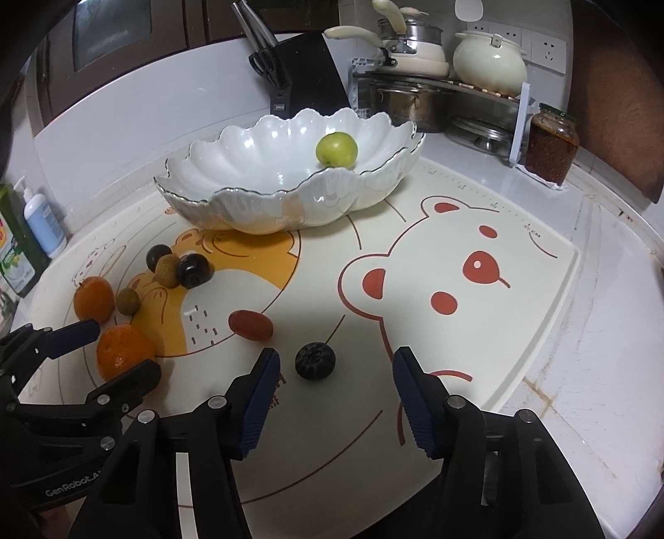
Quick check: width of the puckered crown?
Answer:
I'd estimate 0.8 inches.
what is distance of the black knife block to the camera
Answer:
13.5 inches, roughly.
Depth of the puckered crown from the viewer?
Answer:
5.0 inches from the camera.
